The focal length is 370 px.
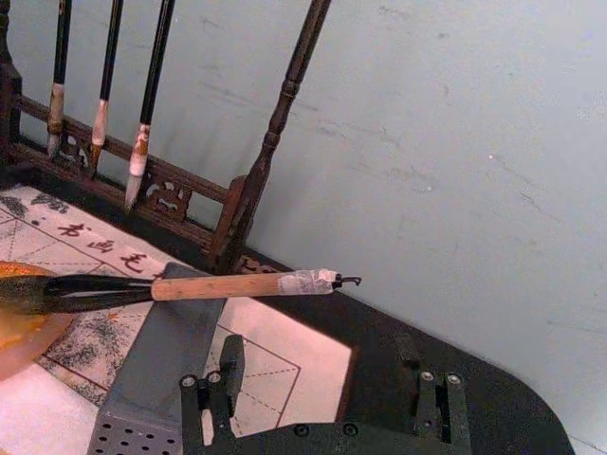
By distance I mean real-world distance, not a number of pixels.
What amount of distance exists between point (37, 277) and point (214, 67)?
26.8 cm

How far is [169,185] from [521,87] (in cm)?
32.5

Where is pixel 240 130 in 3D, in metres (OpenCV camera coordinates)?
(-0.068, -0.109, 0.418)

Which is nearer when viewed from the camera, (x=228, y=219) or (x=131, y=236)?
(x=228, y=219)

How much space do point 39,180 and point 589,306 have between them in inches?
23.86

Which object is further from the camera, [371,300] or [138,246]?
[371,300]

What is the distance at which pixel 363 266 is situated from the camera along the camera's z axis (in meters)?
0.43

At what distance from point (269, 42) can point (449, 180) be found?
229mm

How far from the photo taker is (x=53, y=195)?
1.314 ft

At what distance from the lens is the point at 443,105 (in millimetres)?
352

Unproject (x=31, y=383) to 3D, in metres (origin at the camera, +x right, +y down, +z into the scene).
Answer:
(-0.167, 0.097, 0.230)

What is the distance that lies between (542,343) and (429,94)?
29.8cm

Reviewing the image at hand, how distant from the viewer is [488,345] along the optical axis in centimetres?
42.6

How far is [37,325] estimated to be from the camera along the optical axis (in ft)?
0.80

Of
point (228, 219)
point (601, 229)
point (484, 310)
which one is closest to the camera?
point (228, 219)

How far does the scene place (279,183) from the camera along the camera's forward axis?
1.401 ft

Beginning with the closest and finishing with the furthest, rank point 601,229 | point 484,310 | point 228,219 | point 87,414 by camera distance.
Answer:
1. point 87,414
2. point 228,219
3. point 601,229
4. point 484,310

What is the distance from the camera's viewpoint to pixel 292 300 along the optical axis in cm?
39.6

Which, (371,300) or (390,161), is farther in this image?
(371,300)

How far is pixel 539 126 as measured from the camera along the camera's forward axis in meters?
0.34

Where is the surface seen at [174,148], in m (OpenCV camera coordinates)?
(-0.152, -0.096, 0.449)

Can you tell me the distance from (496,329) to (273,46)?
0.39 m

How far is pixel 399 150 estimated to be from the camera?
37.8 cm
